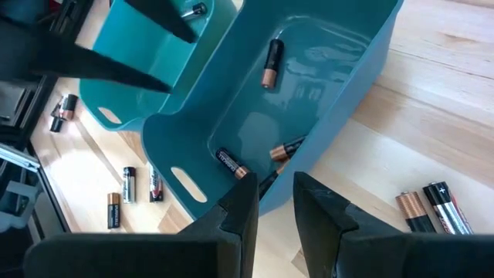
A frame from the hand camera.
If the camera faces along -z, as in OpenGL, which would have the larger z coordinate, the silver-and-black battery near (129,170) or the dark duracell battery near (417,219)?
the dark duracell battery
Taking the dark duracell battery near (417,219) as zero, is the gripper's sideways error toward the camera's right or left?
left
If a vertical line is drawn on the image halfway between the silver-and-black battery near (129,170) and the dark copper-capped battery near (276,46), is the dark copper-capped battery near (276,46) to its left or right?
right
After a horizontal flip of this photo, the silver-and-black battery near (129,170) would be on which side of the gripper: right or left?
right
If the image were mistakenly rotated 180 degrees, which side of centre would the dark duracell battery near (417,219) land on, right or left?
left
